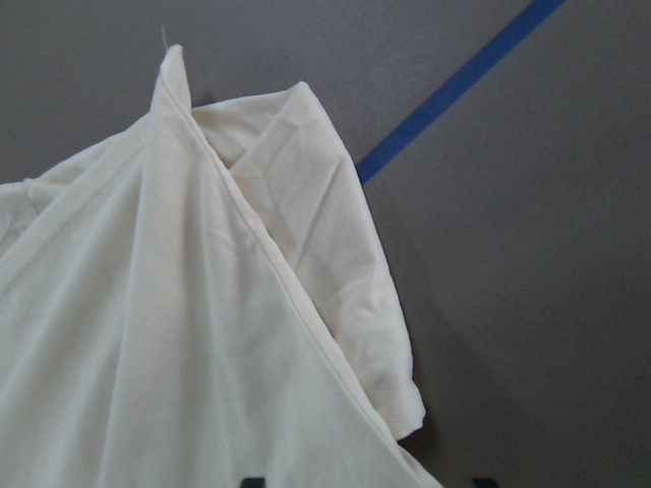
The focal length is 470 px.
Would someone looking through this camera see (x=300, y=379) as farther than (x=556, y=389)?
Yes

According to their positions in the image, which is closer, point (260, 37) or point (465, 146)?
point (465, 146)

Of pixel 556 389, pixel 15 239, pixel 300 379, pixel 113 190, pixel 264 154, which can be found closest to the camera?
pixel 556 389

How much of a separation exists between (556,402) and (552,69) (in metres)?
0.135

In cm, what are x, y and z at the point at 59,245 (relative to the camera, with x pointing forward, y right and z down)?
(25.6, -14.6, 0.2)

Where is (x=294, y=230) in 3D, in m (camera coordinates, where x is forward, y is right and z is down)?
(0.218, -0.015, -0.006)

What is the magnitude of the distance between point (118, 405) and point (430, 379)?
143 mm

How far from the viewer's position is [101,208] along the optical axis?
24.9cm

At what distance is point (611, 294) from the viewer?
0.176m

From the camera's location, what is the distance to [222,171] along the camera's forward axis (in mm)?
227

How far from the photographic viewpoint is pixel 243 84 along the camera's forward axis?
9.73 inches

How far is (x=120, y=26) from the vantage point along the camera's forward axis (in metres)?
0.282

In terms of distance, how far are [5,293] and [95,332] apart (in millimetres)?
71

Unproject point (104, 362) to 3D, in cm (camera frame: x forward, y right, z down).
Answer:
(23.4, -11.1, 6.0)

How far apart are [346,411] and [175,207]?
124mm

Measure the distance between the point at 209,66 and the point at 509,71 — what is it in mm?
154

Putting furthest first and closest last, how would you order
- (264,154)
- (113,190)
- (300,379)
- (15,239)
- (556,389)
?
(15,239) > (113,190) > (264,154) > (300,379) > (556,389)

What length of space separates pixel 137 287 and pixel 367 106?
5.49 inches

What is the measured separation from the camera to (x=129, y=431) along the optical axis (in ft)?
0.710

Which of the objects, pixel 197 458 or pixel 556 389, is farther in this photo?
pixel 197 458

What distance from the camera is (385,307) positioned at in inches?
7.83

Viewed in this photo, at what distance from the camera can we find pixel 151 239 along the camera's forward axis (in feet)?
0.747

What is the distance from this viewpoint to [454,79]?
210mm
